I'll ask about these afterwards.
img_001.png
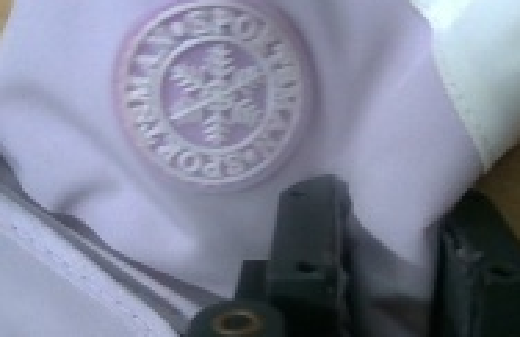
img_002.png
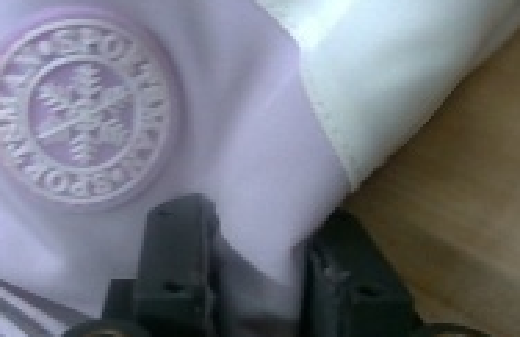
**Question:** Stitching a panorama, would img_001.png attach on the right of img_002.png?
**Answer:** No.

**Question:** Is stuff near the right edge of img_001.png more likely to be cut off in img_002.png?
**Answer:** No.

